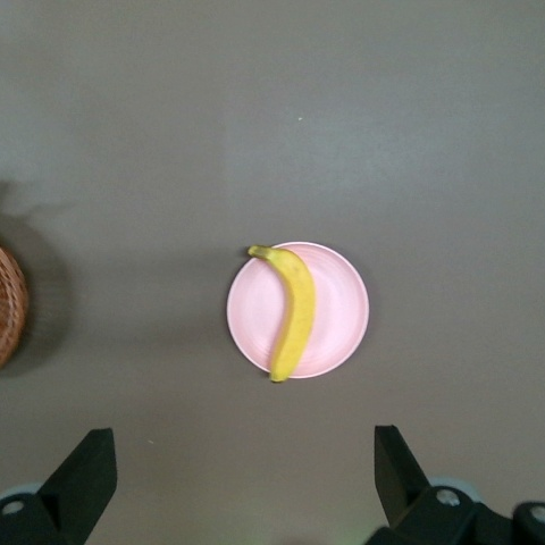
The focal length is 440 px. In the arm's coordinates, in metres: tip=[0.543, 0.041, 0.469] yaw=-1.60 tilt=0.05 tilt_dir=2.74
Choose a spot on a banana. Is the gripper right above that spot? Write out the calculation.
Banana: at (300, 294)
Going straight down, the gripper lands at: (268, 265)
Error right in the picture ≈ 0.043 m
Error up in the picture ≈ -0.038 m
Picture right, in the arm's axes = (cos(yaw), sin(yaw)) = (cos(-1.60), sin(-1.60)) = (-0.029, -1.000)
Picture up, in the arm's axes = (-sin(yaw), cos(yaw)) = (1.000, -0.029)
Move = error right * picture right + error up * picture up = 0.043 * (-0.029, -1.000) + (-0.038) * (1.000, -0.029) = (-0.039, -0.042) m
Goal = tip + move = (0.543, 0.041) + (-0.039, -0.042) = (0.504, -0.001) m
Distance to move = sqrt((-0.039)^2 + (-0.042)^2) = 0.057 m
Lined up (within 0.02 m)? 0.057 >= 0.02, so no
